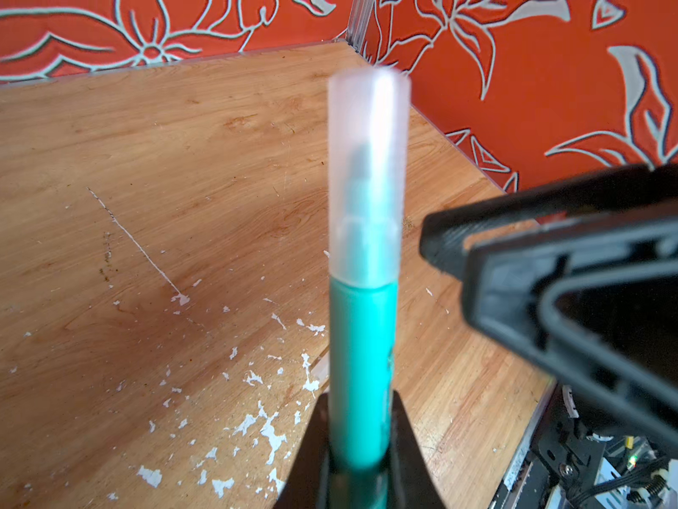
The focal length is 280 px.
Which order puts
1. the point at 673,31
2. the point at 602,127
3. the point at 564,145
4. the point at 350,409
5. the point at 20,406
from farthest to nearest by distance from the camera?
the point at 564,145
the point at 602,127
the point at 673,31
the point at 20,406
the point at 350,409

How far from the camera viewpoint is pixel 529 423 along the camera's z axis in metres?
0.34

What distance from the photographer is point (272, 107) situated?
1.610 feet

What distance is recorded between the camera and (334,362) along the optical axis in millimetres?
61

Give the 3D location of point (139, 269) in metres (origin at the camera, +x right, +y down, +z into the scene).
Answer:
(-0.212, 0.014, 0.316)

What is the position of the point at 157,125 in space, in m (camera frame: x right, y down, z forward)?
(-0.256, -0.171, 0.412)

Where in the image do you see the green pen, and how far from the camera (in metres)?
(362,352), 0.058 metres

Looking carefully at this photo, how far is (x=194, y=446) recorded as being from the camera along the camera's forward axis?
25.8 cm

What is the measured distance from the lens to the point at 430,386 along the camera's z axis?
0.33m

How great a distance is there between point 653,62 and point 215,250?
648mm

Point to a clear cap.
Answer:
[368,176]

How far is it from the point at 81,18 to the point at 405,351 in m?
0.60

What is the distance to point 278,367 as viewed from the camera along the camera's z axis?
302 millimetres

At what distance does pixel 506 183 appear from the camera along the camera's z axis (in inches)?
24.01

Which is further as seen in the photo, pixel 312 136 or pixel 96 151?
pixel 312 136

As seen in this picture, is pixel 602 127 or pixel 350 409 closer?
pixel 350 409

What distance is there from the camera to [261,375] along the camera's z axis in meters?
0.29

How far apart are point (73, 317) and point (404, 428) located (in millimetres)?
340

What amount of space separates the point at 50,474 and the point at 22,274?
0.17 metres
